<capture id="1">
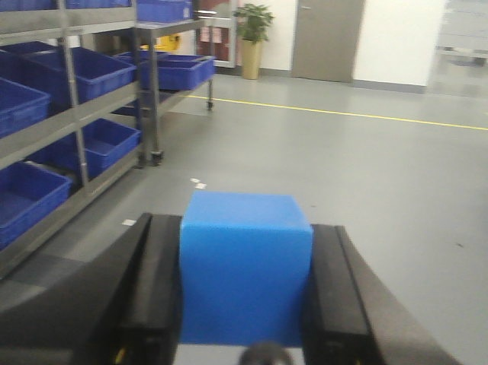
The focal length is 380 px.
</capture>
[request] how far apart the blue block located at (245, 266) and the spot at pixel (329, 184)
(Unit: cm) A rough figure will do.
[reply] 230
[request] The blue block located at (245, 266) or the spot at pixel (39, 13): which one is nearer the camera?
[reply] blue block located at (245, 266)
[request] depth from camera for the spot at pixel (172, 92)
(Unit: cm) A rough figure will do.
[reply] 284
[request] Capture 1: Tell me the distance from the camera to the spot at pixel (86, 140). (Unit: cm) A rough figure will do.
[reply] 225
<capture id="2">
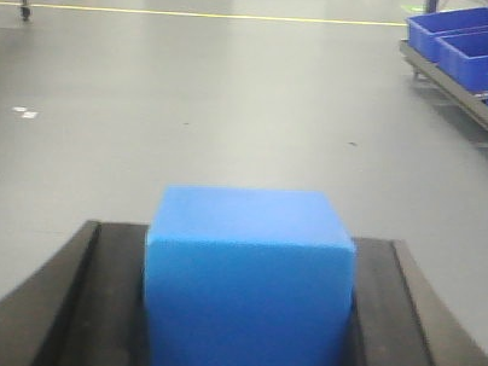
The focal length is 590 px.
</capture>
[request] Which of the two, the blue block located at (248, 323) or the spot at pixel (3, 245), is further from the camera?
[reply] spot at pixel (3, 245)
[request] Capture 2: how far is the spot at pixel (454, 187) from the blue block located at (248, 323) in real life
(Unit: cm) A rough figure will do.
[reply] 224
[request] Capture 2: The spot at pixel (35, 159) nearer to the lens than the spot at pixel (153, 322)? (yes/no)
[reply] No.
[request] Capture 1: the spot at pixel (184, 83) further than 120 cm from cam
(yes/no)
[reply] Yes.
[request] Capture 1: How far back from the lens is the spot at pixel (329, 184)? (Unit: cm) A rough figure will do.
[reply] 232
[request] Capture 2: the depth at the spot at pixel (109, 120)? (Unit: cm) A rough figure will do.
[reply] 249
